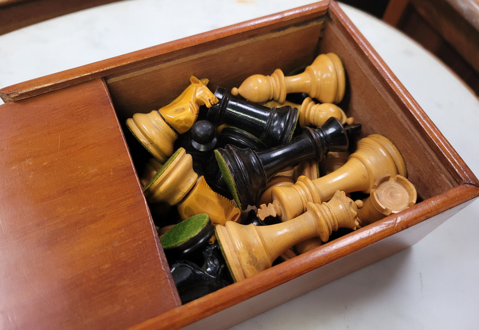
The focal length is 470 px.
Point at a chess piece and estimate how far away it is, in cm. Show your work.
Position in the image: (276, 159)
Opposite edges: (224, 180), (358, 124)
Size in the image = √((358 − 224)² + (180 − 124)²) = 145 px
True size ≈ 8.5 cm
Distance from the camera = focal length × true size / size in the image = 470 × 8.5 / 145 = 27.6 cm
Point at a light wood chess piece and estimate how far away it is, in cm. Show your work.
Position in the image: (342, 178)
Opposite edges: (263, 214), (398, 151)
Size in the image = √((398 − 263)² + (214 − 151)²) = 149 px
True size ≈ 8.7 cm
Distance from the camera = focal length × true size / size in the image = 470 × 8.7 / 149 = 27.4 cm
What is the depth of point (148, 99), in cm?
31.5
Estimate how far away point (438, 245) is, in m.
0.302
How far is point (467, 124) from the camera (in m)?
0.346
